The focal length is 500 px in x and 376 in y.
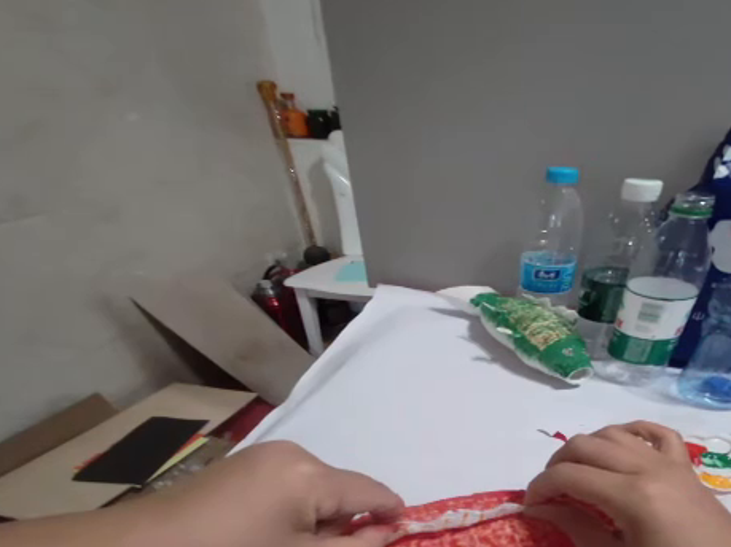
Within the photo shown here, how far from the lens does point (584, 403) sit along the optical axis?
0.421 m

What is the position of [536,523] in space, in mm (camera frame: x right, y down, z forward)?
(88, 175, 220)

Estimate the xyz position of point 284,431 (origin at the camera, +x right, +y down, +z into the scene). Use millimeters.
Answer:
(-74, 183, 437)

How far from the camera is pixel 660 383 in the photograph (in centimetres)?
44.2

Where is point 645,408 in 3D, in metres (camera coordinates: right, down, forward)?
(0.260, 0.158, 0.404)

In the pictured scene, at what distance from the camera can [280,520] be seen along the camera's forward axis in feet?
0.554

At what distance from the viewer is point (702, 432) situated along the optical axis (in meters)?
0.351

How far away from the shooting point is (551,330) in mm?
470

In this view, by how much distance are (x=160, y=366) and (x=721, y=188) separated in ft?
5.603

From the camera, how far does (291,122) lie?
2365 mm

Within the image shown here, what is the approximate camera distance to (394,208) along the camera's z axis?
0.718 meters

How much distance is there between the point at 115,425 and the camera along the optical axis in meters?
1.558

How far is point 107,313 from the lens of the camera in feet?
5.679
